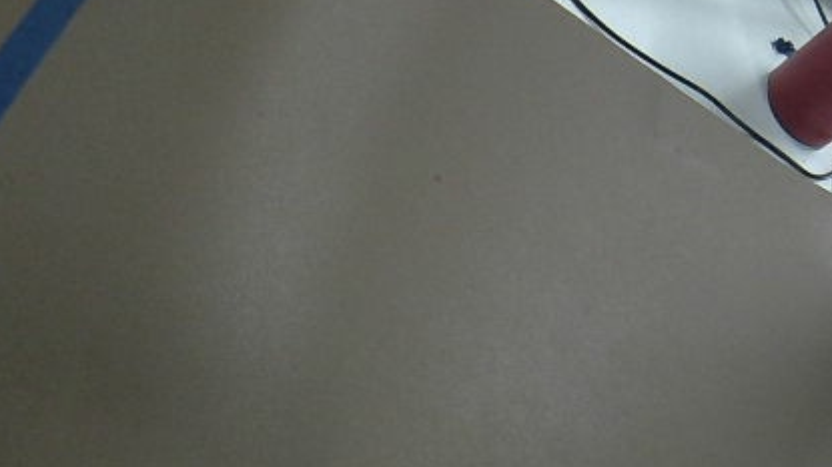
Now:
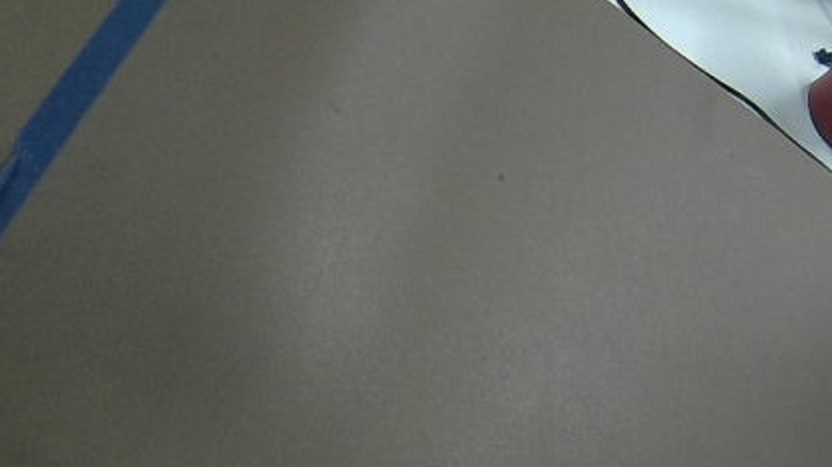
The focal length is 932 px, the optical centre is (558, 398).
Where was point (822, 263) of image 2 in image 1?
[776, 254]
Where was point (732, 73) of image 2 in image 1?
[688, 65]
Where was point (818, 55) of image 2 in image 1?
[776, 44]
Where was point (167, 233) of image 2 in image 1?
[83, 246]
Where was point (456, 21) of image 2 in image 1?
[388, 20]
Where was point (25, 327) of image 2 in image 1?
out of view
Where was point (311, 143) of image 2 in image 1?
[236, 149]
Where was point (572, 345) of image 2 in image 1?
[515, 347]
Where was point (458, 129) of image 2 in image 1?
[391, 130]
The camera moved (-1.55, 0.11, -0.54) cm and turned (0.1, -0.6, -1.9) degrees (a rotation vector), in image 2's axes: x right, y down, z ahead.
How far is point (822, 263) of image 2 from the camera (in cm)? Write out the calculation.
Same point in image 1: (776, 254)
Lens distortion: small
With the camera's turn undone = (776, 254) rotated by (-0.1, 0.6, 1.9) degrees = (791, 263)
Parallax in x = 791 - 822 = -31 px
Pixels from centre = 791 - 558 = 233 px
Depth = (focal length * move right - pixels from centre * move ahead) / parallax = (932 * (-1.55) - 233 * (-0.54)) / (-31) = (-1444.6 - (-125.82)) / (-31) = -1318.78 / (-31) = 42.5 cm
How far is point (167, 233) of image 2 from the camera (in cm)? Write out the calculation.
Same point in image 1: (83, 246)
Lens distortion: small
With the camera's turn undone = (83, 246) rotated by (-0.1, 0.6, 1.9) degrees = (101, 233)
Parallax in x = 101 - 167 = -66 px
Pixels from centre = 101 - 558 = -457 px
Depth = (focal length * move right - pixels from centre * move ahead) / parallax = (932 * (-1.55) - (-457) * (-0.54)) / (-66) = (-1444.6 - 246.78) / (-66) = -1691.38 / (-66) = 25.6 cm
